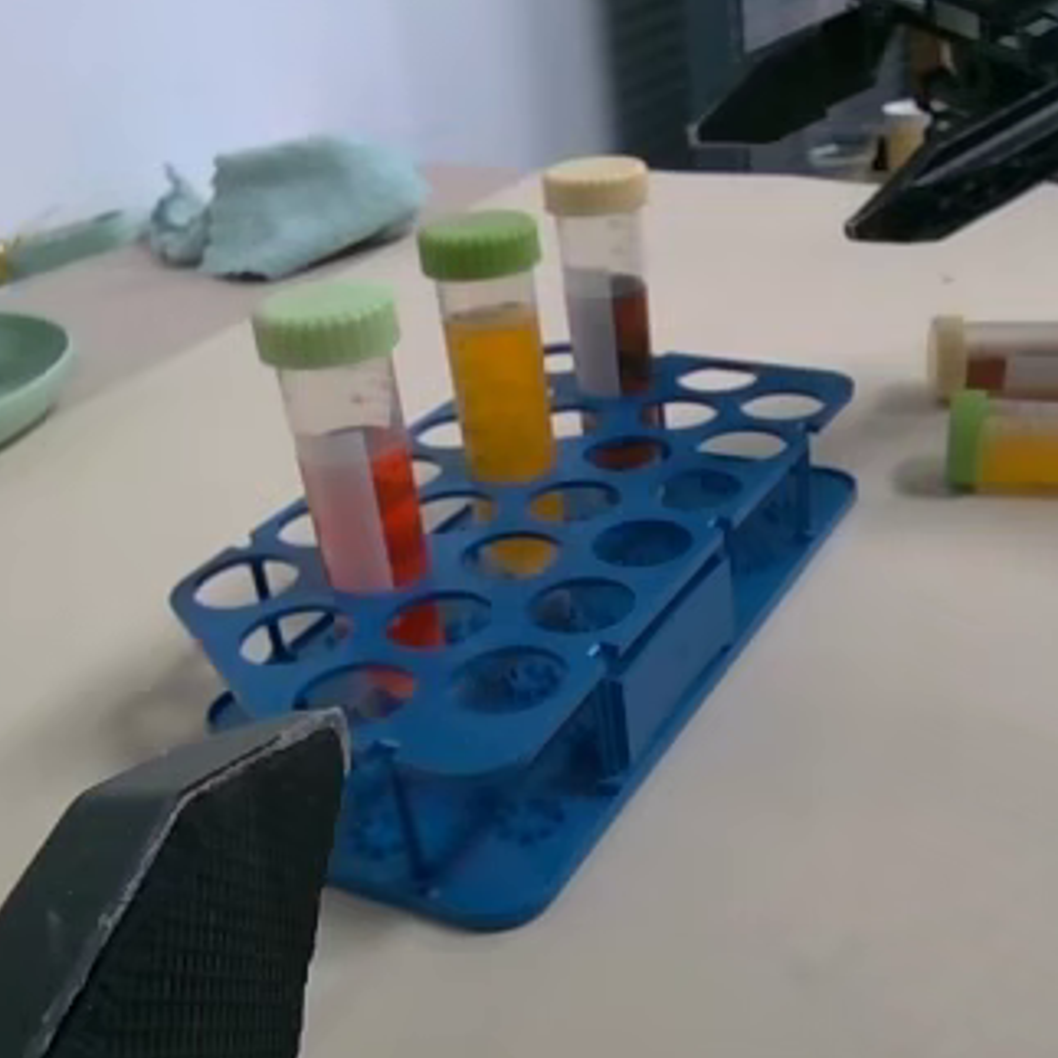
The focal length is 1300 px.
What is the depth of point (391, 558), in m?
0.339
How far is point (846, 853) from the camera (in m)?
0.309
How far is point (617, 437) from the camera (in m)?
0.422
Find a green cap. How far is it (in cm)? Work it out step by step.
Pixel: (466, 247)
Endpoints: (420, 245), (538, 245)
Size in pixels = 538 - 420 = 118 px
Real size ≈ 3.3 cm
Distance from the camera = focal length × real size / size in pixels = 1300 × 3.3 / 118 = 36.4 cm
